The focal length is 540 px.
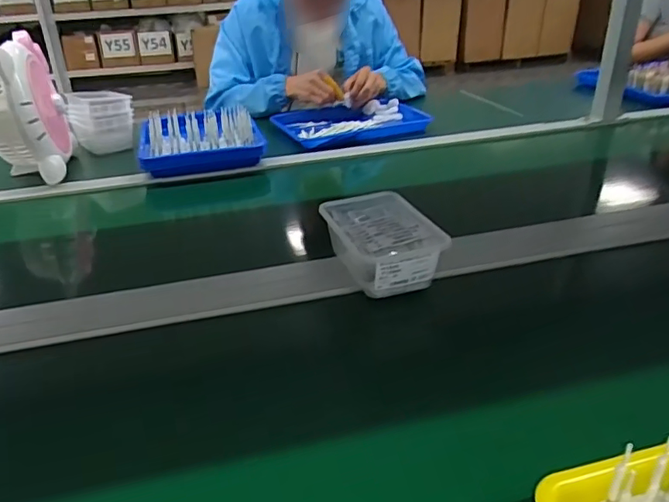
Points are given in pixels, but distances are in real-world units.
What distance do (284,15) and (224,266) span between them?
0.704 metres

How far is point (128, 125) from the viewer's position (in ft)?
3.937

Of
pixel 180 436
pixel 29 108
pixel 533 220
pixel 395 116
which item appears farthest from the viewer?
pixel 533 220

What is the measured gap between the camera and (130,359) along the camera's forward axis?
0.712 m

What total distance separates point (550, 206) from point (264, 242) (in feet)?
2.537

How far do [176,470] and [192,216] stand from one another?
571 millimetres

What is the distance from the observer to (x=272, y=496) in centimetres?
68.0

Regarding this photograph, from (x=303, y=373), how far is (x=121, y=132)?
2.571ft

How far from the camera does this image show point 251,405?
0.719 metres

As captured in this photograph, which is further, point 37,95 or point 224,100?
point 224,100

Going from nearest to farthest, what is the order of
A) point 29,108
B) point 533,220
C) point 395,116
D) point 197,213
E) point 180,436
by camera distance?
point 180,436
point 29,108
point 197,213
point 395,116
point 533,220

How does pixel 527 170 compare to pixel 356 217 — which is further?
pixel 527 170

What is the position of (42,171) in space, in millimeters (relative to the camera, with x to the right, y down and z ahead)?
(-553, -151, 989)

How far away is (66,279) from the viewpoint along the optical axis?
1.104 metres

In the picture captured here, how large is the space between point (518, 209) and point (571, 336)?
0.358m

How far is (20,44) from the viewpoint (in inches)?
38.86

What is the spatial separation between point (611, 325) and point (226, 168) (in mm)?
956

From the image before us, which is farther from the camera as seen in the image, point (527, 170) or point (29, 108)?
point (527, 170)

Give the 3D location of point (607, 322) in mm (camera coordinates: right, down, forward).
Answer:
(642, 169, 1317)

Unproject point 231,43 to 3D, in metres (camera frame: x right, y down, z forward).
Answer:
(-0.288, -0.579, 1.490)

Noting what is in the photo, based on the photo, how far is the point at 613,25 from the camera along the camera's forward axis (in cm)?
123.3

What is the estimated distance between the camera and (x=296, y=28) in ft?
4.742

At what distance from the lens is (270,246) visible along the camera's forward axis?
46.56 inches
